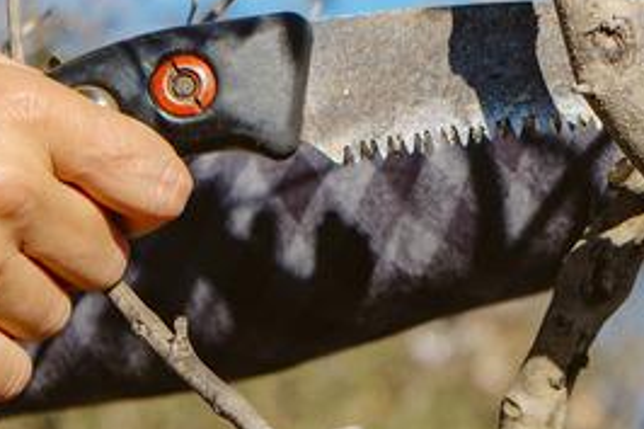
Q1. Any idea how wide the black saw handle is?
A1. 31 millimetres.

